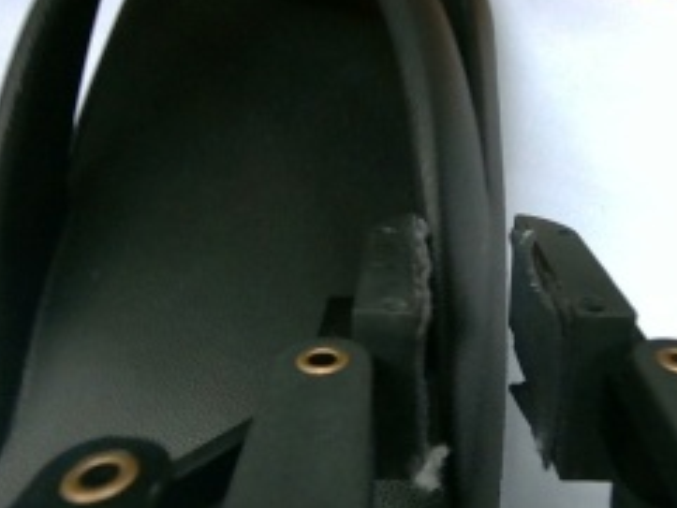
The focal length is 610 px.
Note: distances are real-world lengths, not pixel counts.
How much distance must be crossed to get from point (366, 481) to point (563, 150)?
13.5cm

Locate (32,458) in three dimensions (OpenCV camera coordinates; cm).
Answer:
(-5.9, 4.0, 12.9)

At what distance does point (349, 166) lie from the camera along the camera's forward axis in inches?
6.61

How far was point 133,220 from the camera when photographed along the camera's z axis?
0.17 m

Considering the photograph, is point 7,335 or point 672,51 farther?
point 672,51

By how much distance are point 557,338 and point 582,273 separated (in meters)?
0.01

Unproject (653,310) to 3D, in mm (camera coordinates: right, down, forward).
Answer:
(73, 13, 135)

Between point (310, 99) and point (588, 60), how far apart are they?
0.291ft

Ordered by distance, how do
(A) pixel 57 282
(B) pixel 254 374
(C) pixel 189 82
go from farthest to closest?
1. (C) pixel 189 82
2. (A) pixel 57 282
3. (B) pixel 254 374

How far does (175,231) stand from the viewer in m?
0.17

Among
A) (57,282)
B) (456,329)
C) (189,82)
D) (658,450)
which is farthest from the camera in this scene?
(189,82)

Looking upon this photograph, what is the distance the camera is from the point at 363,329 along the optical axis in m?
0.08

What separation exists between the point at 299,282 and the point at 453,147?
69mm

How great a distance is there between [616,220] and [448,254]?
82mm

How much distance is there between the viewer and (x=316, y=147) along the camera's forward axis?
0.17 meters

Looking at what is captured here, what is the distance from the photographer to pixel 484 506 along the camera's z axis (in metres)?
0.09

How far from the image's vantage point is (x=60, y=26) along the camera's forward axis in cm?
17.4

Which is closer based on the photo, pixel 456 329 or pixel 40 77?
pixel 456 329

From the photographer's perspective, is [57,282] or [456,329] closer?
[456,329]

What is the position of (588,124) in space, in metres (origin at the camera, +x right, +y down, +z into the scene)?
(0.073, -0.038, 0.169)

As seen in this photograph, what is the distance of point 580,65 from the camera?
7.18 inches

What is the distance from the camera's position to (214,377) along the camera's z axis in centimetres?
13.7

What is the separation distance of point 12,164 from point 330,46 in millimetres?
93
